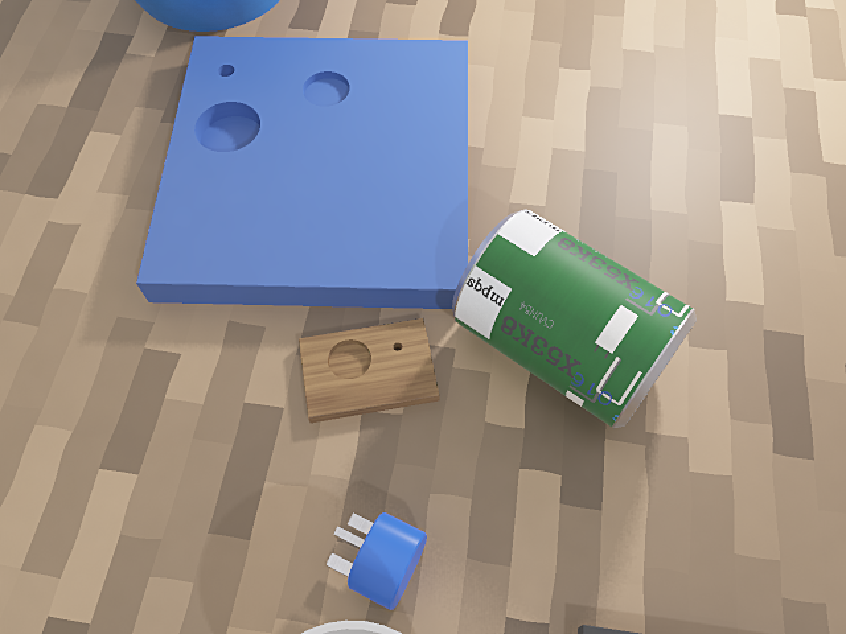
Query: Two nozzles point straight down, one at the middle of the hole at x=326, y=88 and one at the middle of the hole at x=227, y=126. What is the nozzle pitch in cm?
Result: 7 cm
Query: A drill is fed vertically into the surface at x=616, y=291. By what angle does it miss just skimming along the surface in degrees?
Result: 80 degrees
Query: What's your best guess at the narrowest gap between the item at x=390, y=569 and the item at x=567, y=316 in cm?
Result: 10 cm
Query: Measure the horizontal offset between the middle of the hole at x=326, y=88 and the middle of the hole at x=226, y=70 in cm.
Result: 7 cm
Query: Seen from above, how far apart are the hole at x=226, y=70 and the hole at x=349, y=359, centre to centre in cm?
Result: 23 cm
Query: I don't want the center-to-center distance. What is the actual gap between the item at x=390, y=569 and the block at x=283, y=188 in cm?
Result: 13 cm
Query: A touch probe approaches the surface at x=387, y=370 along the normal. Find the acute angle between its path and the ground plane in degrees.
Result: 90 degrees
